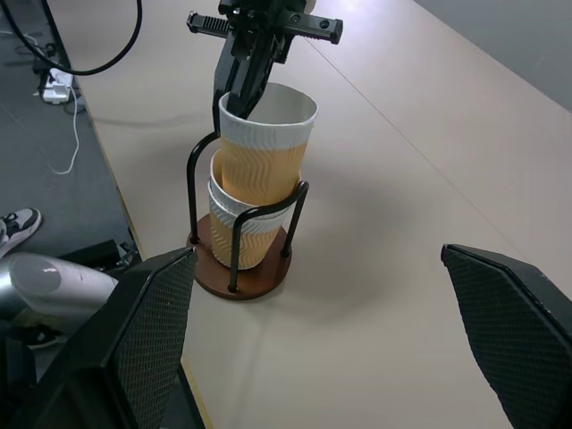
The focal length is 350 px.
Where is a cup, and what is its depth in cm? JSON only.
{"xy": [263, 147], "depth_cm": 22.2}
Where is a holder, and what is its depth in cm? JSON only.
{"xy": [256, 281], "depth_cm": 33.1}
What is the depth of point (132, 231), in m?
0.36
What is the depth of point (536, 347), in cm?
6.5
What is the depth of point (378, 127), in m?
0.54
